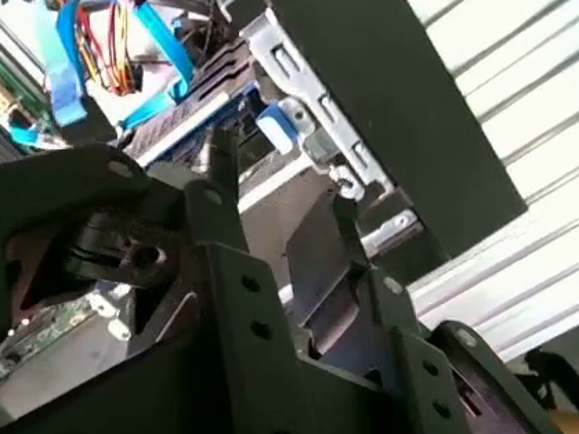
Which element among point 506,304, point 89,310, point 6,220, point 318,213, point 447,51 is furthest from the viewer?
point 506,304

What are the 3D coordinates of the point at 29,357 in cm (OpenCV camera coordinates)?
(-21.2, 11.4, 42.4)

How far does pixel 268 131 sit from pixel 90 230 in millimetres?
117

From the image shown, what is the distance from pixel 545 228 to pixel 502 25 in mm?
160

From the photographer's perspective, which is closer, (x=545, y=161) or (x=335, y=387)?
(x=335, y=387)

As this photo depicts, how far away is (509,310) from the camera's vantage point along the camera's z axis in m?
0.47

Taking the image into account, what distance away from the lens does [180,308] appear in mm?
95

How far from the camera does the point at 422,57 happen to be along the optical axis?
0.618ft

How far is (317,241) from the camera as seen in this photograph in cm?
14.8

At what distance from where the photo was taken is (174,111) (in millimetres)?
251

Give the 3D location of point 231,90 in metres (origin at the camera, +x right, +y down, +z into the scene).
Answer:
(-0.023, -0.050, 0.218)

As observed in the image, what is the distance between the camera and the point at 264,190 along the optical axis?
0.23 metres

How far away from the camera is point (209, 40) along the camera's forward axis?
30.6cm

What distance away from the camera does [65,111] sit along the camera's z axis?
0.465ft

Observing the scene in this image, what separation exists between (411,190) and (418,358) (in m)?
0.12

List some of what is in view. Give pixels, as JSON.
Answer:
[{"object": "disk", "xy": [196, 98]}]

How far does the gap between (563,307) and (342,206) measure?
390 millimetres
